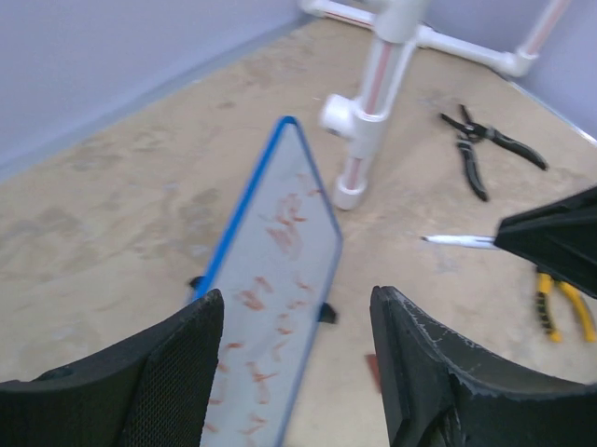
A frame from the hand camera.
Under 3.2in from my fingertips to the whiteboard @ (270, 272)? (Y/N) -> N
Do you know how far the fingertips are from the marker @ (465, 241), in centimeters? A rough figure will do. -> 21
